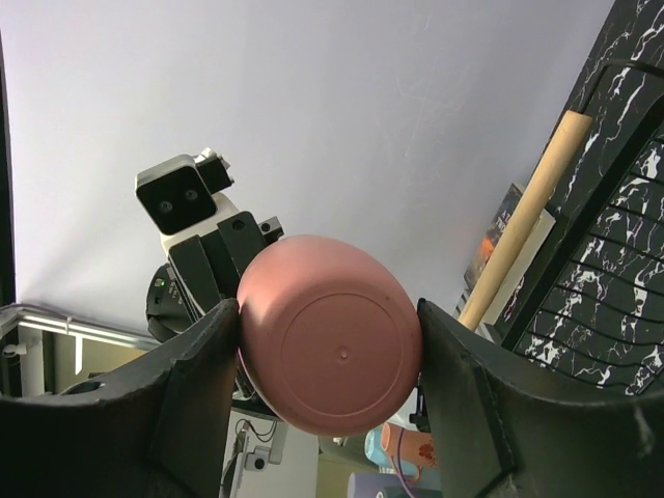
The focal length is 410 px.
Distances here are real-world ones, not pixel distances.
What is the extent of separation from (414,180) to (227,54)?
0.386 meters

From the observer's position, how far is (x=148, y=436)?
0.227 feet

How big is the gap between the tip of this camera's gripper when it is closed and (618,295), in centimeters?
44.4

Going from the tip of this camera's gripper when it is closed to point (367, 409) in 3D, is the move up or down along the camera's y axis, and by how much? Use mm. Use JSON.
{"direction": "down", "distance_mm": 28}

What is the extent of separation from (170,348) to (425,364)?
7.8 cm

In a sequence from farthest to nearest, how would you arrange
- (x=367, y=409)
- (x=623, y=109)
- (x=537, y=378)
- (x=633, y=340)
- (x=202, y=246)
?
1. (x=623, y=109)
2. (x=633, y=340)
3. (x=202, y=246)
4. (x=367, y=409)
5. (x=537, y=378)

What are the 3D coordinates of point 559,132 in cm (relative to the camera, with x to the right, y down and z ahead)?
(16.4, -8.9, 29.5)

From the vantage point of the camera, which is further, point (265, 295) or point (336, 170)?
point (336, 170)

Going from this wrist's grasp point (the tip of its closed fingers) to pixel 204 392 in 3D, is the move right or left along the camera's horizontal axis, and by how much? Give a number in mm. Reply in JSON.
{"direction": "left", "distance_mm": 30}

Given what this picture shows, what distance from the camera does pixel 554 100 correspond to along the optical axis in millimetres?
678

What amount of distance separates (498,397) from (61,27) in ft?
2.799

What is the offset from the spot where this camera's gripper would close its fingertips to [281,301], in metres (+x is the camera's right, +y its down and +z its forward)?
(-0.014, -0.005, -0.031)

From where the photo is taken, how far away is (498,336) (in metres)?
0.677

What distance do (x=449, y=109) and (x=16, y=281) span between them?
38.04 inches

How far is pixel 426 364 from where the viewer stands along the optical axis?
13.2 cm

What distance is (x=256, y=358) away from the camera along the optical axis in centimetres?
12.0

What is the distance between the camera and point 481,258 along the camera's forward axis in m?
0.765

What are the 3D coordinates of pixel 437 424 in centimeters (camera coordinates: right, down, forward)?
(3.0, 5.1, 11.9)

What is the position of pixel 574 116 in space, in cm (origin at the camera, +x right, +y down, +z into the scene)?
(16.8, -9.7, 28.4)

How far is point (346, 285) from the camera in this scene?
0.394 ft

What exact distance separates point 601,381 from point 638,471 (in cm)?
49.6

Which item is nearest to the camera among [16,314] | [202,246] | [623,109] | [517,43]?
[202,246]

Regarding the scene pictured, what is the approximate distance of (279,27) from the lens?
0.648 metres

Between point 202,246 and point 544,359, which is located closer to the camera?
point 202,246

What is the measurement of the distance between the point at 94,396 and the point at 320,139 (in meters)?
0.701

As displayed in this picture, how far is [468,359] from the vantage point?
9.1 centimetres

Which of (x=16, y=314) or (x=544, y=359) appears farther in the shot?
(x=16, y=314)
